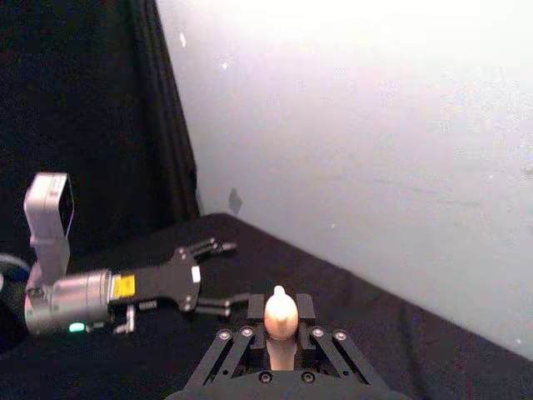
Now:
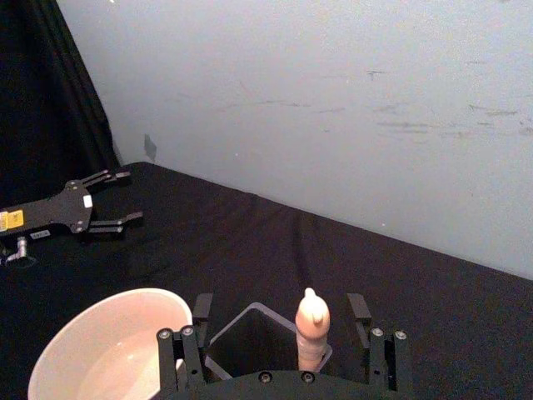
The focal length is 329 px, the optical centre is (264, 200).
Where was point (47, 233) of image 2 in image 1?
[154, 305]
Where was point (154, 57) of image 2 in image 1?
[258, 119]
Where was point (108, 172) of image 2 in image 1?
[214, 242]
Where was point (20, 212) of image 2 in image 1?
[132, 278]
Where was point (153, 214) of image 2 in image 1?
[239, 277]
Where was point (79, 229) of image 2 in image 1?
[187, 307]
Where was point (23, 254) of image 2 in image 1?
[132, 327]
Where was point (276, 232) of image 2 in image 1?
[380, 326]
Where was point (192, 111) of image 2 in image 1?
[290, 175]
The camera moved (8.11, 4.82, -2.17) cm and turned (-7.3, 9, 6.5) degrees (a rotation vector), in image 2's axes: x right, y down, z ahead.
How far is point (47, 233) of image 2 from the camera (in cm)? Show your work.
Match in image 1: (154, 305)
Lens distortion: small
Without the rotation = (154, 305) rotated by (7.3, -9, -6.5) degrees = (109, 280)
Parallax in x = 109 - 47 = 62 px
Pixels from centre = 109 - 264 = -155 px
Depth = (focal length × move right - pixels from centre × move ahead) / parallax = (329 × 8.11 - (-155) × (-2.17)) / 62 = (2668.19 - 336.35) / 62 = 2331.84 / 62 = 37.6 cm
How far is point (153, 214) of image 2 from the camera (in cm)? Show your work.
Match in image 1: (239, 277)
Lens distortion: small
Without the rotation = (239, 277) rotated by (7.3, -9, -6.5) degrees = (194, 240)
Parallax in x = 194 - 153 = 41 px
Pixels from centre = 194 - 264 = -70 px
Depth = (focal length × move right - pixels from centre × move ahead) / parallax = (329 × 8.11 - (-70) × (-2.17)) / 41 = (2668.19 - 151.9) / 41 = 2516.29 / 41 = 61.4 cm
